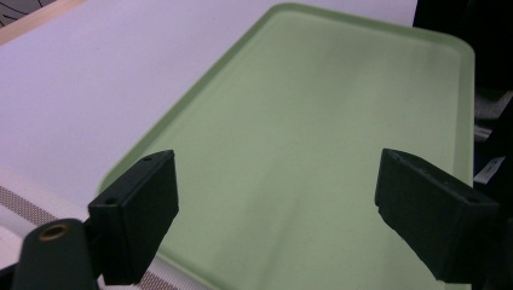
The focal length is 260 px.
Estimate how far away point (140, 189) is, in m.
0.071
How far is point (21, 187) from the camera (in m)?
0.229
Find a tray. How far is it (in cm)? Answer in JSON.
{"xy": [315, 139], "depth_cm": 25.4}
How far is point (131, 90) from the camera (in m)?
0.306
